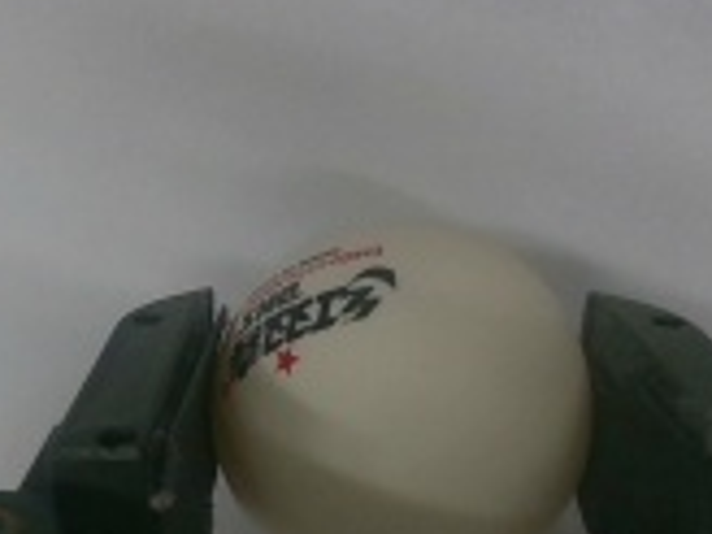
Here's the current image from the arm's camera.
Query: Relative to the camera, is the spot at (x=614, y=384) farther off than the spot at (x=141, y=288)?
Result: No.
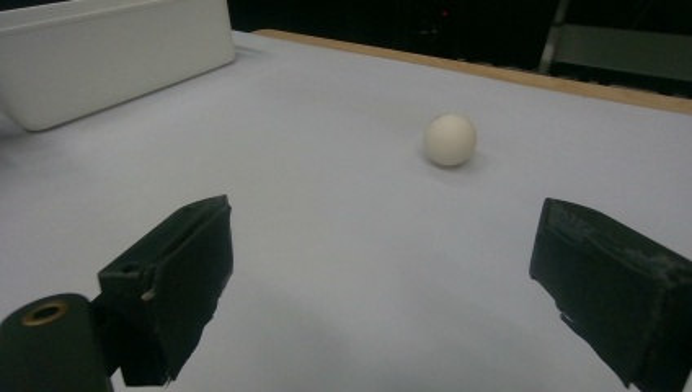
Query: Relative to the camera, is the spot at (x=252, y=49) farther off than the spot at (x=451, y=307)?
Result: Yes.
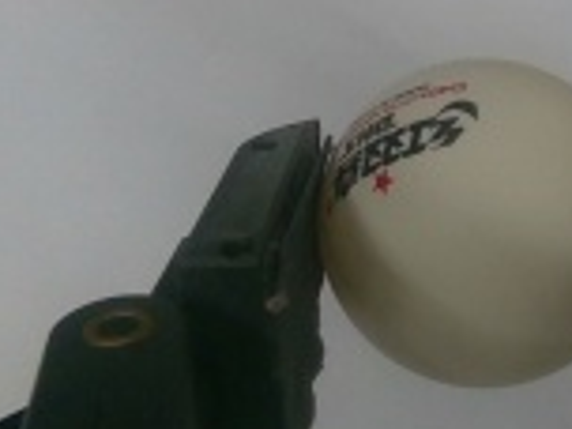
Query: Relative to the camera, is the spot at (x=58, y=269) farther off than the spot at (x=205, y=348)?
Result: Yes.
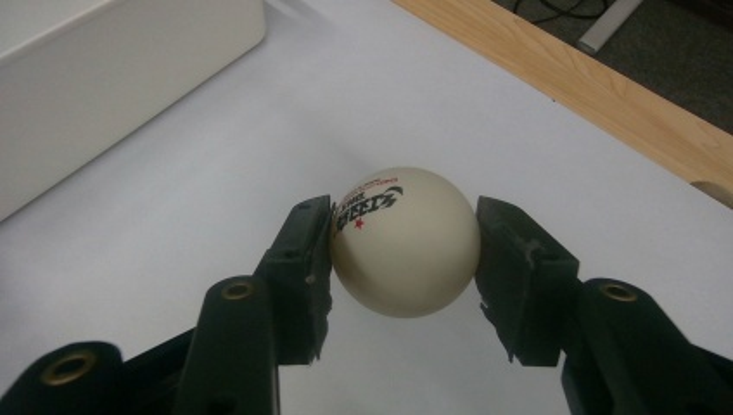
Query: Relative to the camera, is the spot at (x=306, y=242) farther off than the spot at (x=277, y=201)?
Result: No.
